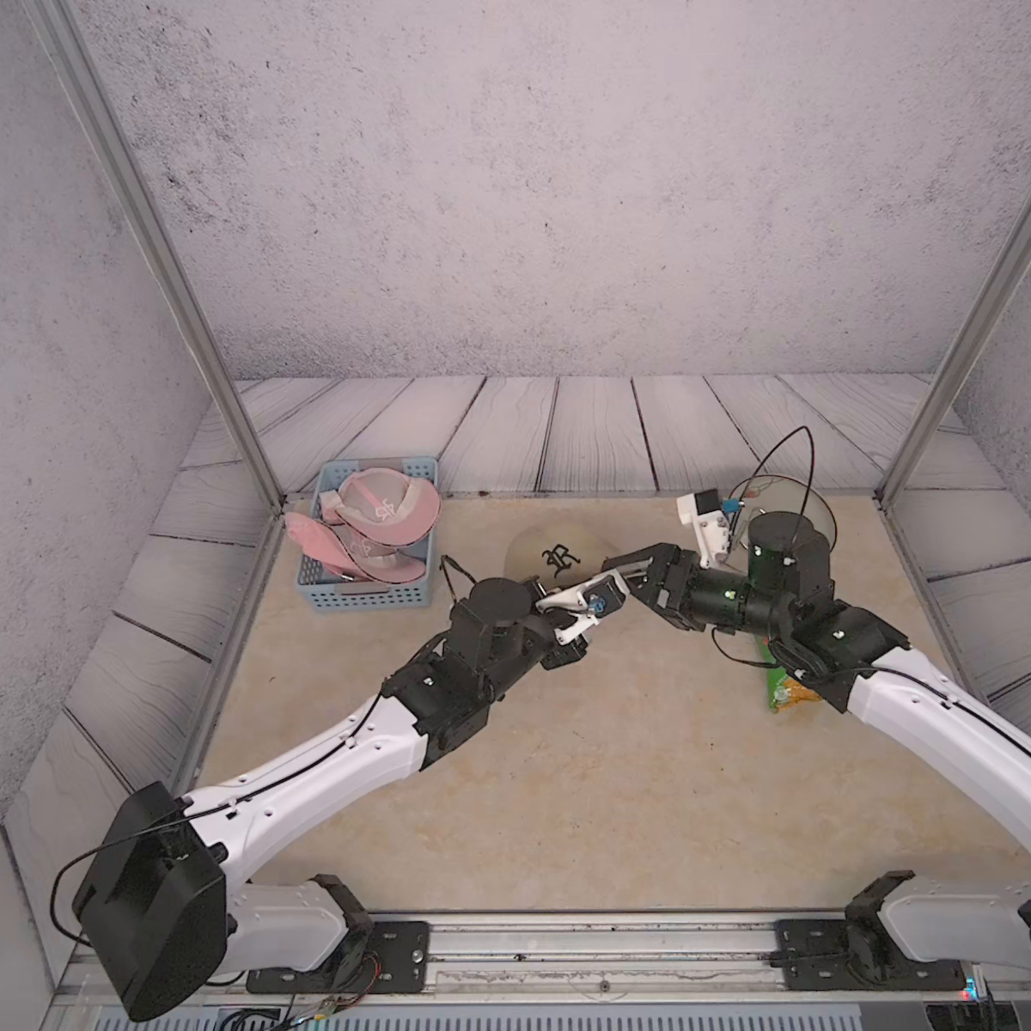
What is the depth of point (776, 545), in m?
0.565
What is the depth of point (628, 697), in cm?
96.8
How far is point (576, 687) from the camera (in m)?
0.978
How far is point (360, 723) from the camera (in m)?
0.522
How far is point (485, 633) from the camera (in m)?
0.555
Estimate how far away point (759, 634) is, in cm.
63.0
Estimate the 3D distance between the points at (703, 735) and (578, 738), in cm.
17.8
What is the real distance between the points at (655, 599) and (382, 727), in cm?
28.8
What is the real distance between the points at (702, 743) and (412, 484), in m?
0.652
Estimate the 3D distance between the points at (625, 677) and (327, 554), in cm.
49.7
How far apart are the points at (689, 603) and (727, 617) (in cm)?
3.9
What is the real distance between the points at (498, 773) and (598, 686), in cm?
19.9
